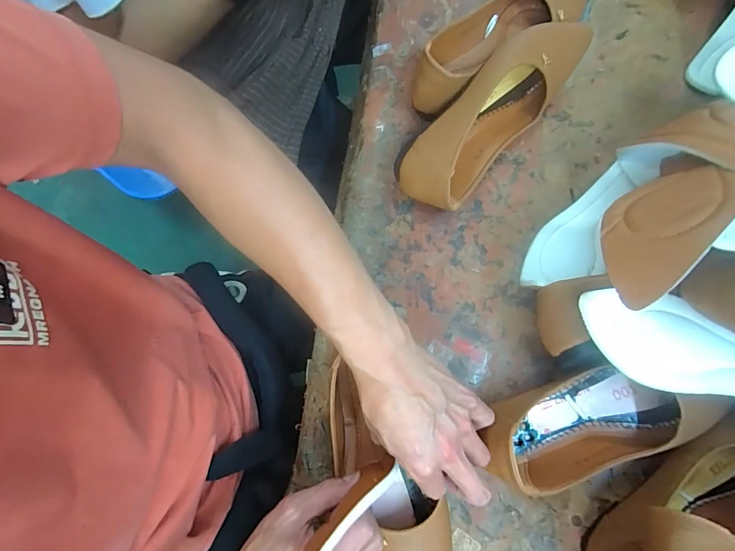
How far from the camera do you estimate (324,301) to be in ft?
0.901

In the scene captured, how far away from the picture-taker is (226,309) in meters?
0.478

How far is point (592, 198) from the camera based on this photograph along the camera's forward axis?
1.408 feet

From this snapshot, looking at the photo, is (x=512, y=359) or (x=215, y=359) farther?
(x=215, y=359)

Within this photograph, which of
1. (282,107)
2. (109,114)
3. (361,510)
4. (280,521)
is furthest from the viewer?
(282,107)

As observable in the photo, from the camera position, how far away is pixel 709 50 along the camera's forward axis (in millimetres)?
462

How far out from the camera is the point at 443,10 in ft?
1.600

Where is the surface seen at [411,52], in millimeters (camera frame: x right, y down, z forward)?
(55, -277, 475)

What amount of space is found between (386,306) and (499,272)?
178mm

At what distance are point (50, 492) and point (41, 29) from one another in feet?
0.867

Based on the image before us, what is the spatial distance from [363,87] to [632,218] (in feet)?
1.098

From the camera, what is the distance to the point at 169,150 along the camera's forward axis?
0.222 meters

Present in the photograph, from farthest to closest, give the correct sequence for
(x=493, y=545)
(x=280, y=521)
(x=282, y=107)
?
(x=282, y=107) → (x=493, y=545) → (x=280, y=521)

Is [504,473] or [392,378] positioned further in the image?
[504,473]

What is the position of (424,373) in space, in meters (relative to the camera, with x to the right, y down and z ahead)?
(0.045, 0.078, 0.303)

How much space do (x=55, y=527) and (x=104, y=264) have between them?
0.173m

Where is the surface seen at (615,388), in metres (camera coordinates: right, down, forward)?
(0.247, 0.113, 0.383)

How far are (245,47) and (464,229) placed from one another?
1.190ft

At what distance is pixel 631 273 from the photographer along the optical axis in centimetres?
28.2

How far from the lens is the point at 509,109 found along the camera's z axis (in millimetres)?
445

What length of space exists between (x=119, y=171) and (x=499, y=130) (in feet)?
3.295

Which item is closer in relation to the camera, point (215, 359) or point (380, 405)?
point (380, 405)

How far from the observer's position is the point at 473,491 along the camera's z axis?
29.9cm
